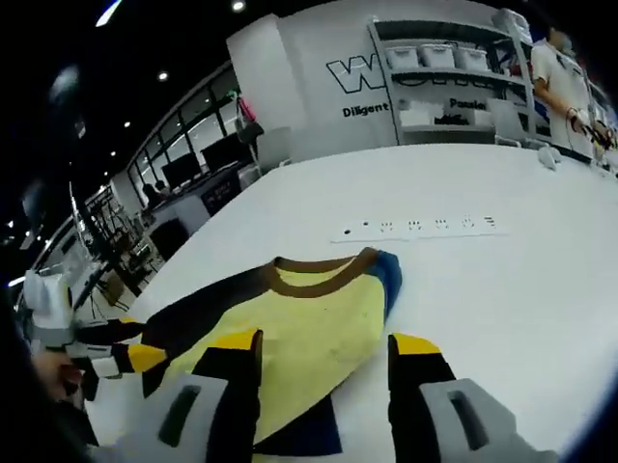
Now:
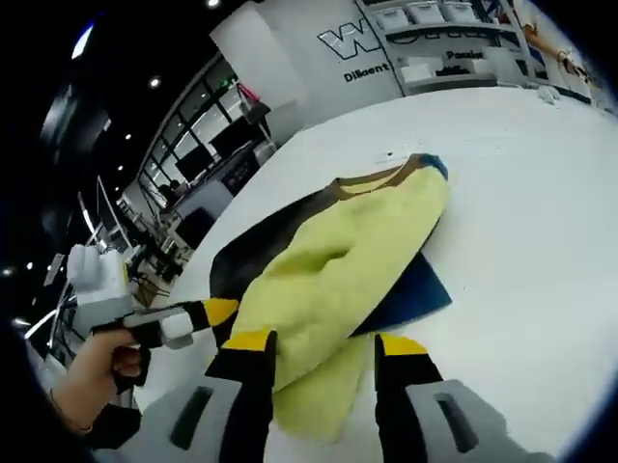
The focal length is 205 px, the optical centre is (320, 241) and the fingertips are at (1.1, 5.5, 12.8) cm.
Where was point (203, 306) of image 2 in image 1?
[128, 356]
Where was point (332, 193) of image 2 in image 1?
[267, 277]
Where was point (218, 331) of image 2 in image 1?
[147, 377]
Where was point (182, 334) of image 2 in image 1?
[110, 375]
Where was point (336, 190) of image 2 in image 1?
[271, 275]
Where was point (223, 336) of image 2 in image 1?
[153, 383]
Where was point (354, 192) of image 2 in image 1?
[290, 283]
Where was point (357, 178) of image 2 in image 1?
[300, 264]
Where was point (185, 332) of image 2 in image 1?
[113, 374]
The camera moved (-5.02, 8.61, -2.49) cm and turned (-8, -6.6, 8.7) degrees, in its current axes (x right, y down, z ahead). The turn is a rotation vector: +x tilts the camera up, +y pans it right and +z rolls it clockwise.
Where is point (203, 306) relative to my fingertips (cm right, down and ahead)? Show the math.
Match in image 1: (128, 356)
Lens distortion: too large to triangulate
Depth ~ 17.5 cm
Right of the camera ~ -11.8 cm
Down from the camera ~ 6.5 cm
Offset = (right, down, depth) - fingertips = (-11.8, 6.5, 17.5) - (1.1, 5.5, 12.8) = (-12.9, 1.0, 4.7) cm
Would closing now pinch that exact spot? no
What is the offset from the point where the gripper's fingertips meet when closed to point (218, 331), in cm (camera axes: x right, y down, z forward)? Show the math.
Match in image 1: (147, 377)
Lens distortion: too large to triangulate
Depth ~ 19.2 cm
Right of the camera ~ -11.3 cm
Down from the camera ~ 10.0 cm
Offset = (right, down, depth) - fingertips = (-11.3, 10.0, 19.2) - (1.1, 5.5, 12.8) = (-12.4, 4.5, 6.4) cm
Would closing now pinch that exact spot? no
